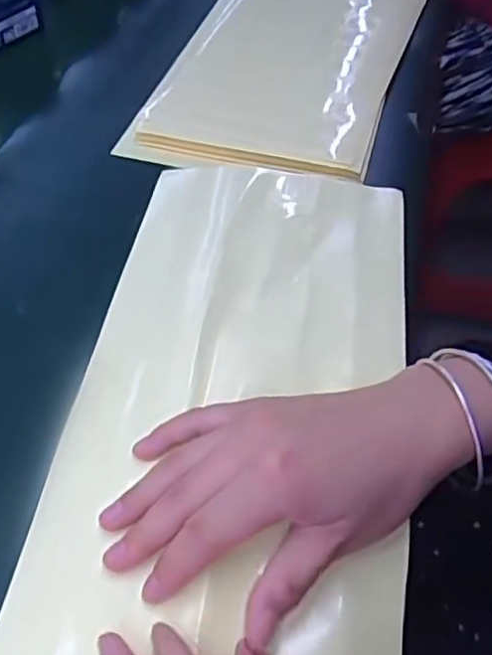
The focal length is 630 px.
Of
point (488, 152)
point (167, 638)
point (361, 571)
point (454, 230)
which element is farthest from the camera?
point (454, 230)

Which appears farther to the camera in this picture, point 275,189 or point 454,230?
point 454,230

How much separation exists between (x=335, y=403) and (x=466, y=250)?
125.5 cm

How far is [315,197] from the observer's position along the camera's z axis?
414 mm

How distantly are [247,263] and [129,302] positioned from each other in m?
0.091

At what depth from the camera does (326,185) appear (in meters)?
0.417

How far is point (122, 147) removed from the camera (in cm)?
45.4

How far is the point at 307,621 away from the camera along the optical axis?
276 mm

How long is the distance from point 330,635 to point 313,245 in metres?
0.219

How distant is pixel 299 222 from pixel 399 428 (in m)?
0.168

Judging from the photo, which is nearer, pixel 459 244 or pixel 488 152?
pixel 488 152

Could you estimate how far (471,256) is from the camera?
58.24 inches

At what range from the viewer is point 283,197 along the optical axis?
0.407 m

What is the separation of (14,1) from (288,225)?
351 mm

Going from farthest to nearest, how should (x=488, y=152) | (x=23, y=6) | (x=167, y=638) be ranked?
(x=488, y=152) → (x=23, y=6) → (x=167, y=638)

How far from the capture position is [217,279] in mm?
396

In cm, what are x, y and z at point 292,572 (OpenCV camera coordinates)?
(1.7, 9.2, 26.1)

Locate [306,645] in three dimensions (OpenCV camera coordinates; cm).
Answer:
(2.2, 12.3, 27.1)

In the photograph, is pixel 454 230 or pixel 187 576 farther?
pixel 454 230

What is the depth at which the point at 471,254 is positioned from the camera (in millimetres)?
1473

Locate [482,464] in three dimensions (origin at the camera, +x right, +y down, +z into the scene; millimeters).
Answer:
(100, 57, 298)

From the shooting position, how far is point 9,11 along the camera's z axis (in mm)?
528

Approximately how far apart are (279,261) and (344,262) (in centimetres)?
4.1
